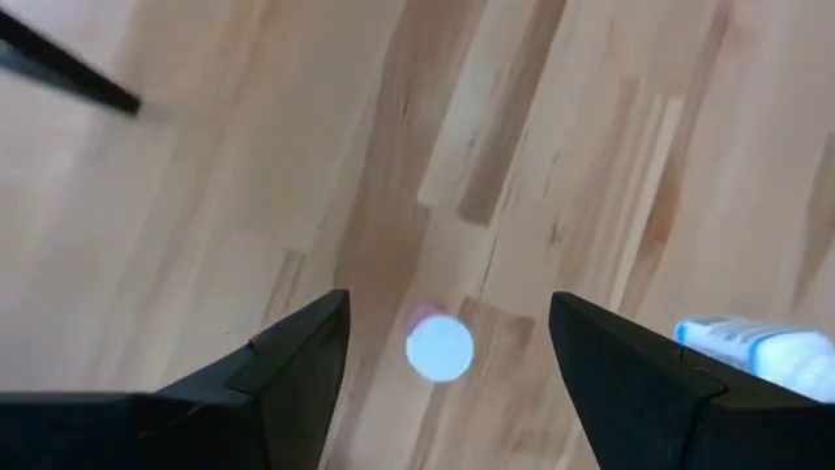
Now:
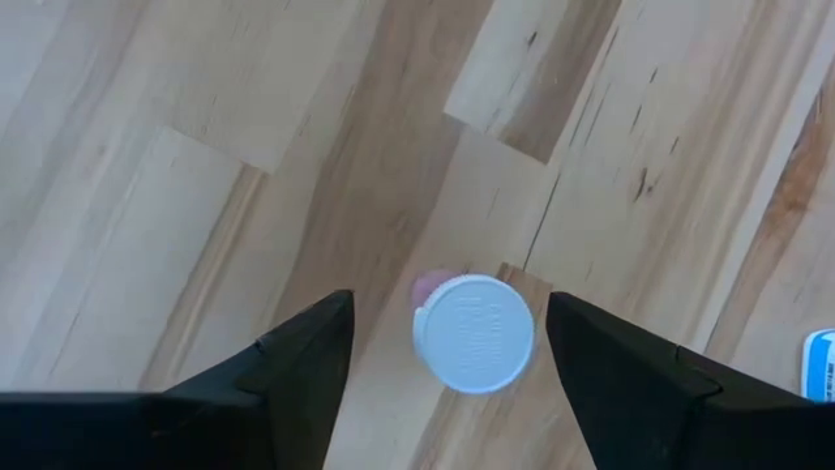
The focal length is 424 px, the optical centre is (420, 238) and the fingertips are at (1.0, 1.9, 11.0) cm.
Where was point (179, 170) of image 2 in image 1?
[244, 260]
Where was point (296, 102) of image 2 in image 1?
[319, 205]
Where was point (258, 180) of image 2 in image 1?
[299, 260]
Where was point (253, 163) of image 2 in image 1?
[294, 249]
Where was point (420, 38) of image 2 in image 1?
[396, 153]
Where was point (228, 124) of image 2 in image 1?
[275, 225]
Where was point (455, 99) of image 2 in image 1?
[424, 192]
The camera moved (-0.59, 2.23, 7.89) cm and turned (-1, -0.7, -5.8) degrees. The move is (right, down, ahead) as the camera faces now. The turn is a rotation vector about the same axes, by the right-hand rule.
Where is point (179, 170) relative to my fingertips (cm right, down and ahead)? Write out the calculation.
In image 1: (244, 260)
Lens distortion: small
Without the rotation = (244, 260) rotated by (1, 0.7, 5.8) degrees = (249, 235)
Parallax in x = 249 − 179 = 70 px
Pixels from centre = 249 − 420 = -171 px
Depth = (focal length × move right − pixels from centre × move ahead) ÷ parallax = (424 × (-0.59) − (-171) × 7.89) ÷ 70 = (-250.16 − (-1349.19)) ÷ 70 = 1099.03 ÷ 70 = 15.7 cm
Right of the camera = (x − centre x) × depth ÷ focal length = (179 − 420) × 15.7 ÷ 424 = -8.9 cm
Down from the camera = (y − centre y) × depth ÷ focal length = (170 − 238) × 15.7 ÷ 424 = -2.5 cm
From the fingertips = (right, down, depth) − fingertips = (-8.9, -2.5, 15.7) − (1.0, 1.9, 11.0) = (-9.9, -4.4, 4.7) cm
Between the fingers? no
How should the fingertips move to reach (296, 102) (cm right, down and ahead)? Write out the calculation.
In image 1: (319, 205)
Lens distortion: small
Without the rotation = (319, 205) rotated by (1, 0.7, 5.8) degrees = (328, 188)
Parallax in y = 188 − 102 = 86 px
Pixels from centre = 188 − 238 = -50 px
Depth = (focal length × move down − pixels from centre × move ahead) ÷ parallax = (424 × 2.23 − (-50) × 7.89) ÷ 86 = (945.52 − (-394.5)) ÷ 86 = 1340.02 ÷ 86 = 15.6 cm
Right of the camera = (x − centre x) × depth ÷ focal length = (296 − 420) × 15.6 ÷ 424 = -4.6 cm
Down from the camera = (y − centre y) × depth ÷ focal length = (102 − 238) × 15.6 ÷ 424 = -5.0 cm
From the fingertips = (right, down, depth) − fingertips = (-4.6, -5.0, 15.6) − (1.0, 1.9, 11.0) = (-5.6, -6.9, 4.6) cm
Between the fingers? no
